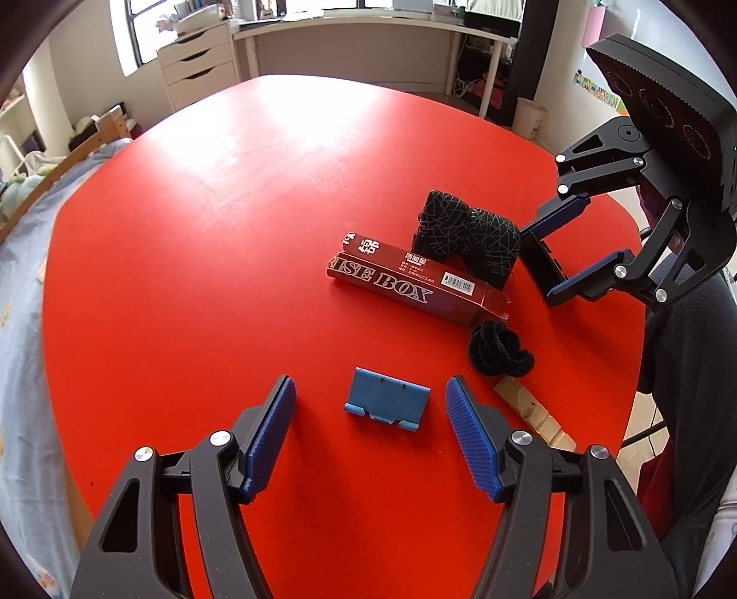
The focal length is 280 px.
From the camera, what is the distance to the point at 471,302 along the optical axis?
129mm

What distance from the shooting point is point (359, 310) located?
0.143 m

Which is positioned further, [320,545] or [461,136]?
[461,136]

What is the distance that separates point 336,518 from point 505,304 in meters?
0.127

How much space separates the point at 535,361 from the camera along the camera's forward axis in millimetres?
130

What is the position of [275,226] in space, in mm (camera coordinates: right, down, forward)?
(-63, -57, 173)

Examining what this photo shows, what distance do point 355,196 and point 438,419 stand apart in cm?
15.3

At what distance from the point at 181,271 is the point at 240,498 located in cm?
15.5

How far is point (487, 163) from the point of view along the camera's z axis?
0.729 feet

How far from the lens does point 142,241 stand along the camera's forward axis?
17.2 centimetres

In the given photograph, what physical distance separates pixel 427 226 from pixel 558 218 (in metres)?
0.091

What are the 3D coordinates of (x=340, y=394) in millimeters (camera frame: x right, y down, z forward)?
(-14, 36, 122)

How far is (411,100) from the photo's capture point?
0.992ft

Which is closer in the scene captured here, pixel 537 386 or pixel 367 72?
pixel 537 386

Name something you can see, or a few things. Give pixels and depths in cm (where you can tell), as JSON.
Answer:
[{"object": "glossy red table", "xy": [207, 240], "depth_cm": 16.9}, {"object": "long maroon carton", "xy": [410, 286], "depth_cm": 13.8}, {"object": "blue plastic stand", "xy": [387, 399], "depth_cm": 11.1}, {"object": "notched wooden strip", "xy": [535, 410], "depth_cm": 11.3}, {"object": "fuzzy black ring", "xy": [500, 355]}]

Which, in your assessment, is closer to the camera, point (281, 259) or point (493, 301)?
point (493, 301)

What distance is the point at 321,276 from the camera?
0.503ft

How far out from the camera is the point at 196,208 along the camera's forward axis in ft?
0.614
